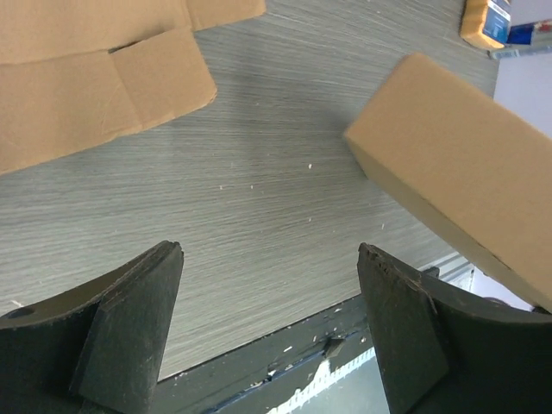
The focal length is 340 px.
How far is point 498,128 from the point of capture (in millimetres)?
193

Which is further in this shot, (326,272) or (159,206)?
(326,272)

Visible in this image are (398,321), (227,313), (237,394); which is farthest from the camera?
(237,394)

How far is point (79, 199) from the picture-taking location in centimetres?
23.6

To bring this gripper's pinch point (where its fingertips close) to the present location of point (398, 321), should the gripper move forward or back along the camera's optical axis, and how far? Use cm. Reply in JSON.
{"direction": "back", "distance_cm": 4.7}

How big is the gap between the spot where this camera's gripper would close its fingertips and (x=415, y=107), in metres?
0.138

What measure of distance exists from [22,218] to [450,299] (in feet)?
0.811

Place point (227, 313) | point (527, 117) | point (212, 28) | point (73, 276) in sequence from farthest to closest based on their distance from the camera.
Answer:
1. point (527, 117)
2. point (227, 313)
3. point (212, 28)
4. point (73, 276)

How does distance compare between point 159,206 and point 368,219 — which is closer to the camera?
point 159,206

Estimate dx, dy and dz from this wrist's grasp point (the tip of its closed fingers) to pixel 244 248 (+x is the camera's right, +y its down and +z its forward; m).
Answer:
(-0.029, 0.022, 0.190)

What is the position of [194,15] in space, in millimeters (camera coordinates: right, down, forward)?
(-62, -146, 255)

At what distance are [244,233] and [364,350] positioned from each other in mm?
325

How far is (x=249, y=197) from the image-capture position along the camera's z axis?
0.331 metres

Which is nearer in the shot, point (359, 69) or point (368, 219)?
point (359, 69)

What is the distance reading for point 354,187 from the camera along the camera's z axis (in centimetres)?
43.7

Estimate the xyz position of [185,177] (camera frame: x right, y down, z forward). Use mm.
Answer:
(-76, -27, 284)

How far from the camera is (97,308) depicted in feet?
0.257

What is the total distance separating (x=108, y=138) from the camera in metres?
0.222

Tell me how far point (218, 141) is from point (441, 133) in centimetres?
17.7

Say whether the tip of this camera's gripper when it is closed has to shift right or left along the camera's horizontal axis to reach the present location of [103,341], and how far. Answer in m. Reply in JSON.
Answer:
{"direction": "left", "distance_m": 0.038}

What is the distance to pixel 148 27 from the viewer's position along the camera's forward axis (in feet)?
0.782

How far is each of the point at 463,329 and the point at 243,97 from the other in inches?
10.88

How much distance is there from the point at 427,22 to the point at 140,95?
430 mm

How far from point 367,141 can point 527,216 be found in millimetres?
102

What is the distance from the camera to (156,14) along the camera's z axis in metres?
0.240

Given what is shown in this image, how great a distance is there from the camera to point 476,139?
0.198 m

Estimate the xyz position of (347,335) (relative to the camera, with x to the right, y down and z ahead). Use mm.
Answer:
(103, 186, 493)
